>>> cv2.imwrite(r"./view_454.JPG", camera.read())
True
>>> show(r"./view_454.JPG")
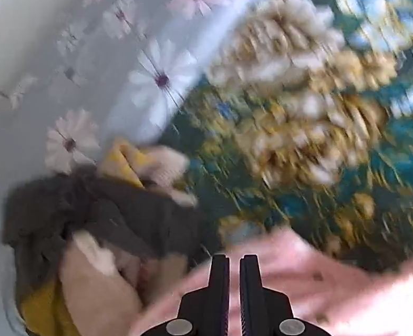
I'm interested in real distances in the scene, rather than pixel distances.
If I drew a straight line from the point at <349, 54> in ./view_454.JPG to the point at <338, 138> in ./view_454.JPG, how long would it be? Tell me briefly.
I'd say 15.2 centimeters.
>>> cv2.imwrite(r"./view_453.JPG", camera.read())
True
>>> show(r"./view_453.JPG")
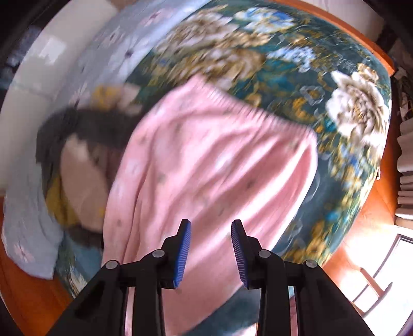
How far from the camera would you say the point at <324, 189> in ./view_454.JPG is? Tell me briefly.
About 46.4 centimeters.
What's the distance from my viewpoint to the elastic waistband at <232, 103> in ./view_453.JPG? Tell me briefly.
About 31.1 centimeters from the camera.
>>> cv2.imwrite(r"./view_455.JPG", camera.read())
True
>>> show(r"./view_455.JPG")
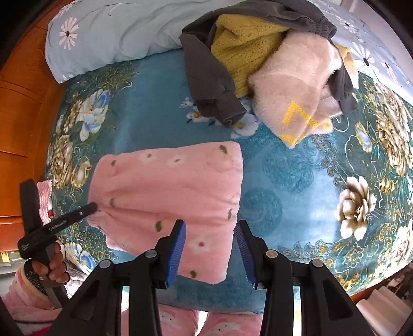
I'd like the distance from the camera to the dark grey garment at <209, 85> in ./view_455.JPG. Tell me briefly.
Estimated at 27.3 centimeters.
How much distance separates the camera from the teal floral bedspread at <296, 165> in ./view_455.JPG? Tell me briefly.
The depth is 29.9 centimeters.
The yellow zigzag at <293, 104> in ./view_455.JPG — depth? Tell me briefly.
About 24.4 centimeters.
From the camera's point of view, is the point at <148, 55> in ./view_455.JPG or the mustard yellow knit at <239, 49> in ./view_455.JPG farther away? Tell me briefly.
The point at <148, 55> in ./view_455.JPG, by depth.
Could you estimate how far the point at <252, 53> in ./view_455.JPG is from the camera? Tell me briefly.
It's 22.6 centimeters away.
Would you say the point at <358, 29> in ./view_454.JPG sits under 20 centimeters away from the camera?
No.
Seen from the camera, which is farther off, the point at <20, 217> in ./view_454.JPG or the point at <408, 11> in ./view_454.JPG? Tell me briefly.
The point at <20, 217> in ./view_454.JPG.
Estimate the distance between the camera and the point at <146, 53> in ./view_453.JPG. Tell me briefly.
37.8 centimeters from the camera.
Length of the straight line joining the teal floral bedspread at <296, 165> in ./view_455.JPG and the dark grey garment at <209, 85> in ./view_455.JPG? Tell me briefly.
Straight line: 24.3 centimeters.
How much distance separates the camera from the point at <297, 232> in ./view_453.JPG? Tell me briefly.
27.4 centimeters from the camera.
